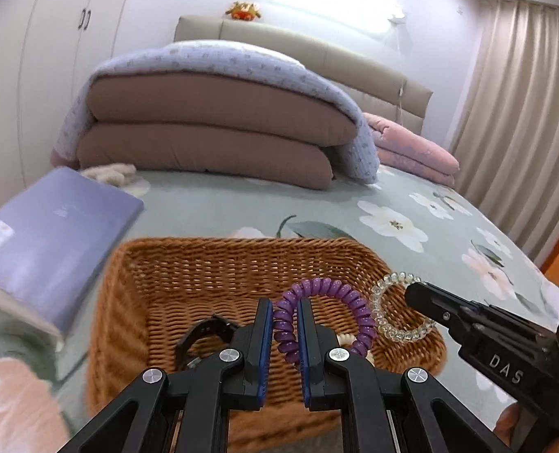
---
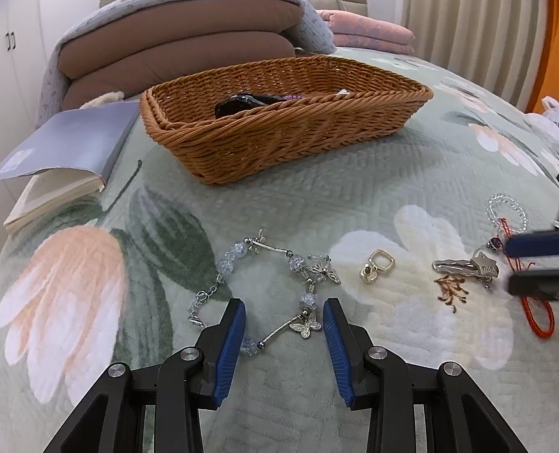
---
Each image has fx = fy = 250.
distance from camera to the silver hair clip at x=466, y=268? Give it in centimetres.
Approx. 13.0 centimetres.
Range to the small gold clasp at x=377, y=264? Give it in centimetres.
Approx. 14.1 centimetres.
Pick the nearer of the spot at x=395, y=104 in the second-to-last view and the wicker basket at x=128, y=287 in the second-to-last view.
The wicker basket at x=128, y=287 in the second-to-last view.
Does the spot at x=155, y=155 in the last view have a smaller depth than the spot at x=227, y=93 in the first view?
Yes.
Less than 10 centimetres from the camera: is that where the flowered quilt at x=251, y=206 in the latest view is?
No.
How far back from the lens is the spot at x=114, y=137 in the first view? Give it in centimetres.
Approx. 42.7 centimetres.
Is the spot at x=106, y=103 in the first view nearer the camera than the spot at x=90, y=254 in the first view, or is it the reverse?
The spot at x=90, y=254 in the first view.
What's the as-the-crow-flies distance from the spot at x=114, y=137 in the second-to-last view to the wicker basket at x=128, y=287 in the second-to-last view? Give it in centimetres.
Approx. 40.4 centimetres.
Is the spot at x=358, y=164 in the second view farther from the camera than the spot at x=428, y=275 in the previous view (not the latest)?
No.
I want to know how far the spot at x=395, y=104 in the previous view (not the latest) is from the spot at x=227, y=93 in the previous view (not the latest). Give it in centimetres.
Approx. 158.7 centimetres.
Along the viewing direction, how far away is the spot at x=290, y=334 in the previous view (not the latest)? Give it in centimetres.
Approx. 11.4 centimetres.
